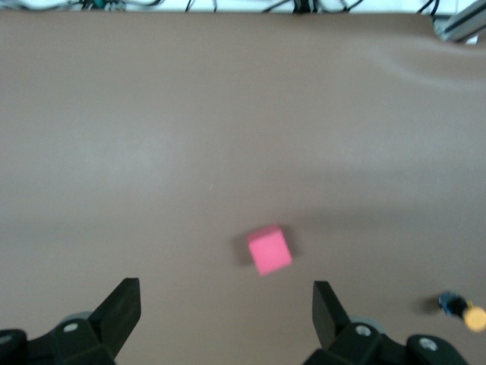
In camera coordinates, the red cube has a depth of 20 inches.
